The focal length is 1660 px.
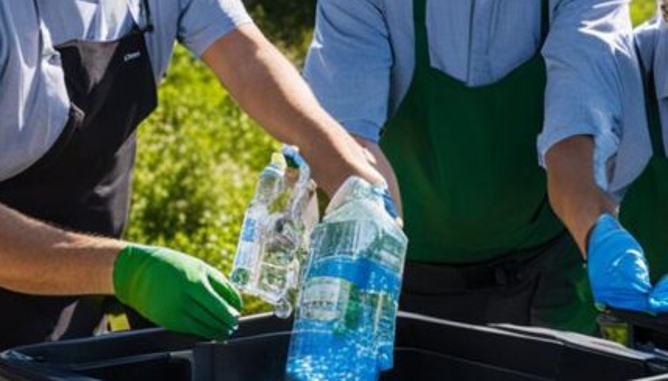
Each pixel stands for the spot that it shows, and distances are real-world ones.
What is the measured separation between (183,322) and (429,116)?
108 cm

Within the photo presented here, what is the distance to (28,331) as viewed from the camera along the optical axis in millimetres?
2893

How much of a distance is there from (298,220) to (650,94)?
0.79 m

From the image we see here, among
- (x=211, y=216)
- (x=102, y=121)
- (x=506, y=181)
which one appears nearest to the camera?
(x=102, y=121)

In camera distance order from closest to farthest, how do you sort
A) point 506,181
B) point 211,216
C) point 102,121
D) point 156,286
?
point 156,286 < point 102,121 < point 506,181 < point 211,216

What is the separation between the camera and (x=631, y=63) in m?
3.15

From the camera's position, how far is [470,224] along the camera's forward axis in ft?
11.1

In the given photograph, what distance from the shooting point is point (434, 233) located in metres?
3.42

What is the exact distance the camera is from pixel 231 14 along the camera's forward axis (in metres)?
3.01

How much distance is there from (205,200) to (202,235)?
20.6 inches

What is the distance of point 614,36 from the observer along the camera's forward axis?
3.15 metres

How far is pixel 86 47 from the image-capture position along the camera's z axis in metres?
2.75

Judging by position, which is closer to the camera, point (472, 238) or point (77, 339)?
point (77, 339)

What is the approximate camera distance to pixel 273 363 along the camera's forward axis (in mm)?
2641

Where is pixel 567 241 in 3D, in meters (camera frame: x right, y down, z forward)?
(0.50, 0.11, 3.52)

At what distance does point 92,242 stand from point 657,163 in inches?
48.0

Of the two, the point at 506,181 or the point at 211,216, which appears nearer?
the point at 506,181

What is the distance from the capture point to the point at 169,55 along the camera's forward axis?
303 centimetres

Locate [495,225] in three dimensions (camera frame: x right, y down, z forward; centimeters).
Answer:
(33, 7, 341)

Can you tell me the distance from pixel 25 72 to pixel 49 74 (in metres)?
0.06

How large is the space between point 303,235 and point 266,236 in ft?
0.36

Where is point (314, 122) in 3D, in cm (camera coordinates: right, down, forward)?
(-3, -12, 287)
